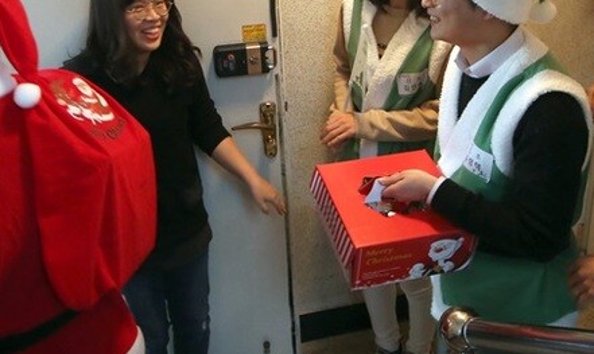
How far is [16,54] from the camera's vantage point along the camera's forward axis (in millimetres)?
1214

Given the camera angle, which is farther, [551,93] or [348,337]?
[348,337]

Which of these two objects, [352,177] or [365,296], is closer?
[352,177]

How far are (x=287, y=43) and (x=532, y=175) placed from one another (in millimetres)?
1112

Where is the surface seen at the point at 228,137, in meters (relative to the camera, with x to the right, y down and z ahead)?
(-0.22, -0.13, 2.14)

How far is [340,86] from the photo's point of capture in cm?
226

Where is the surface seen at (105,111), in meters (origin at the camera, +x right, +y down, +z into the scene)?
(-0.41, -0.14, 1.46)

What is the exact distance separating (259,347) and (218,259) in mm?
401

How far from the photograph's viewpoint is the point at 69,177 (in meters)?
1.22

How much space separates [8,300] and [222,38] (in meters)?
1.12

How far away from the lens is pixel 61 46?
2.05m

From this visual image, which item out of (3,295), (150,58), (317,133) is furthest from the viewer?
(317,133)

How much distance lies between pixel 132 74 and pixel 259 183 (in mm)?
527

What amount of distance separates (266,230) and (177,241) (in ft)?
1.22

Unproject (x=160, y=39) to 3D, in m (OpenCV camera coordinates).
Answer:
(-0.39, -0.40, 1.94)

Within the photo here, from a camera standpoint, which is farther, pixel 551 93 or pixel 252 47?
pixel 252 47

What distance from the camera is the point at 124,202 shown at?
1.37 m

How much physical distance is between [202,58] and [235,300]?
88cm

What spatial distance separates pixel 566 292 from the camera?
4.90 feet

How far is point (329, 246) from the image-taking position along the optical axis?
259cm

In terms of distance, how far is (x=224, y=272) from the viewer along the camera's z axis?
94.2 inches

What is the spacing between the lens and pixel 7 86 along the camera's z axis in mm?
1199

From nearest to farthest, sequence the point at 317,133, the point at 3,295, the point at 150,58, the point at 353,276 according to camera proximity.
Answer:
the point at 3,295
the point at 353,276
the point at 150,58
the point at 317,133
